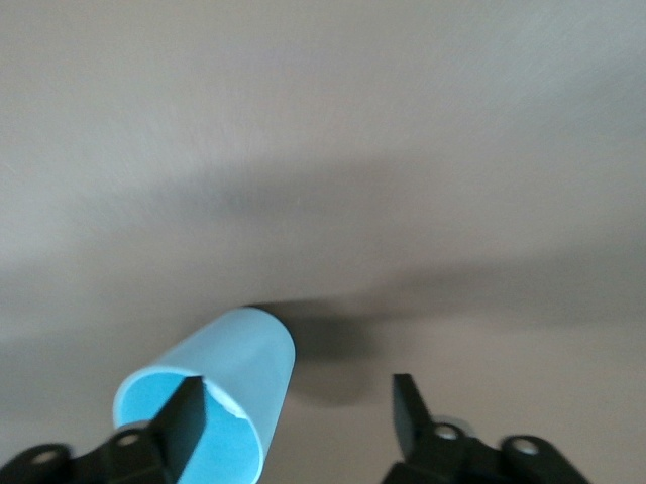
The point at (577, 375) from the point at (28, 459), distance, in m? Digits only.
0.258
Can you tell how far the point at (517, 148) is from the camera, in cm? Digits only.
20.1
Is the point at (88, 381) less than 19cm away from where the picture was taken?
no
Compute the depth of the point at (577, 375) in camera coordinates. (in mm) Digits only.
227
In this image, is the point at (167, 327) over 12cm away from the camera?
yes
